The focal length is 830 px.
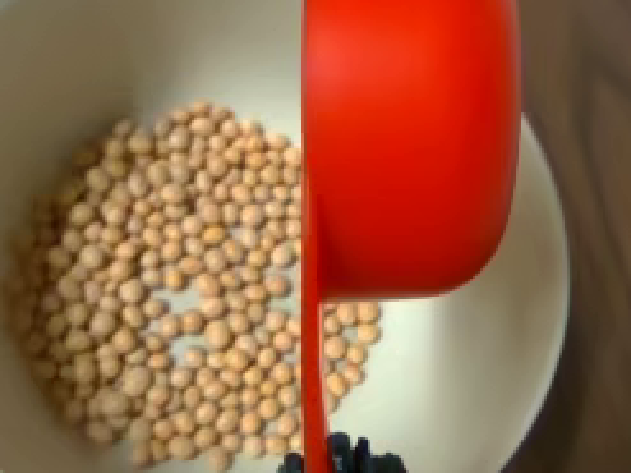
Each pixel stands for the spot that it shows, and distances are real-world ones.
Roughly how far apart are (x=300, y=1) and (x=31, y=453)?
143 millimetres

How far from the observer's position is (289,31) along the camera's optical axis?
25.0cm

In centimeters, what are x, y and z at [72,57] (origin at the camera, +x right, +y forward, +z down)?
(-6.7, 23.0, -5.0)

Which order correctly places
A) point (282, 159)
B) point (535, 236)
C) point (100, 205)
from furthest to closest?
point (282, 159), point (100, 205), point (535, 236)

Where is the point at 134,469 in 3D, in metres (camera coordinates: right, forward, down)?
(-0.050, 0.228, 0.064)

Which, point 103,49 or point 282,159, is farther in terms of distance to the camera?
point 282,159

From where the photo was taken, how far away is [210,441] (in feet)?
0.780

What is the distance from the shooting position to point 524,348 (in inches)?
8.51

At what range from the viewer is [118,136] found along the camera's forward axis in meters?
0.258

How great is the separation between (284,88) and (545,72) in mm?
160

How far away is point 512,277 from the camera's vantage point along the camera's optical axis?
230 mm

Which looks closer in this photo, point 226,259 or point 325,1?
point 325,1

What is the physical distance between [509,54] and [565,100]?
28.5cm

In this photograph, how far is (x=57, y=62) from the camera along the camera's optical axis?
22.6 cm

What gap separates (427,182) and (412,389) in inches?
6.14

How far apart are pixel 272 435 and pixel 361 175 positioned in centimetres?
15.8

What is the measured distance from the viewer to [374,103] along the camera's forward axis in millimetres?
99

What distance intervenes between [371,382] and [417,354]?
0.056 ft

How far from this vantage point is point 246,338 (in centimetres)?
24.9

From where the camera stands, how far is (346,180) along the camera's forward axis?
101 millimetres

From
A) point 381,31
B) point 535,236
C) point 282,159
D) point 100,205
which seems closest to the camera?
point 381,31

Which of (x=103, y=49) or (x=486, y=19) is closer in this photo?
(x=486, y=19)

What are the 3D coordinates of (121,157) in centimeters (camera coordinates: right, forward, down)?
(-6.0, 25.5, -2.4)
